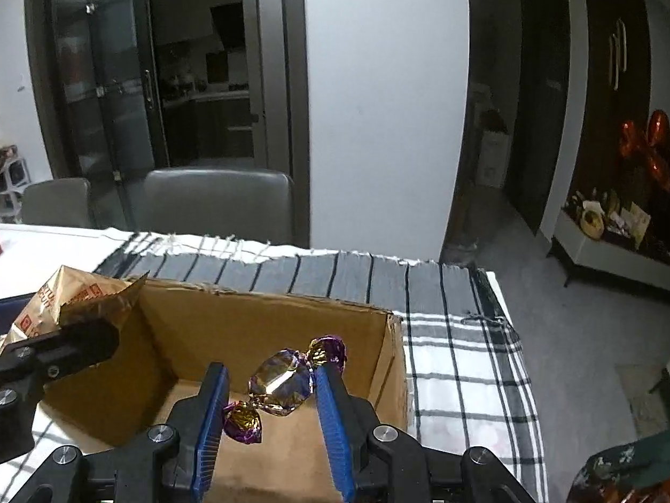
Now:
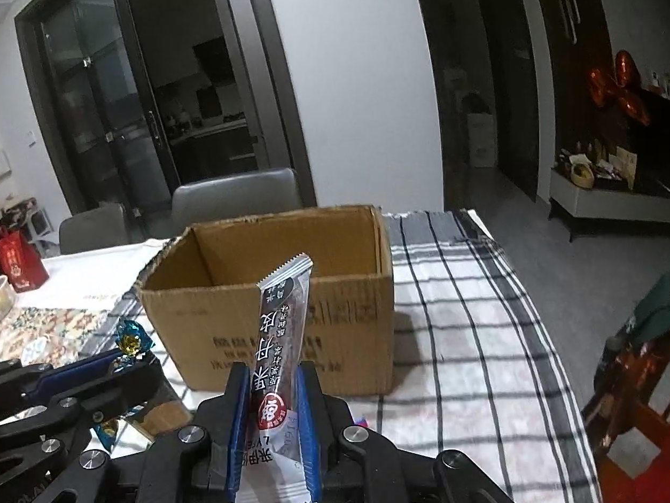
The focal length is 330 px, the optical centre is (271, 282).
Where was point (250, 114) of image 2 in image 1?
[255, 90]
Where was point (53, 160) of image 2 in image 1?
[39, 109]
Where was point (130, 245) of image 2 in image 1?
[90, 229]
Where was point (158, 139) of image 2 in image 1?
[150, 102]
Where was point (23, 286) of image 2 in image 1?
out of view
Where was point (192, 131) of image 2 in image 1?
[194, 94]
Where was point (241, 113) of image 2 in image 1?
[246, 85]
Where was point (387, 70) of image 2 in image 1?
[417, 73]
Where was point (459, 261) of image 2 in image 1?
[469, 350]
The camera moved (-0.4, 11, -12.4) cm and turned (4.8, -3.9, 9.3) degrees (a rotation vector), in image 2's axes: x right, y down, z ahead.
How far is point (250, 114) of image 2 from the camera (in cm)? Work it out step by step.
Match in image 1: (255, 90)
Lens distortion: too large to triangulate
Depth by eye ≈ 155.2 cm
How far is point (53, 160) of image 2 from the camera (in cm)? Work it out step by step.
Match in image 1: (39, 109)
Lens distortion: too large to triangulate
Depth by eye ≈ 166.8 cm
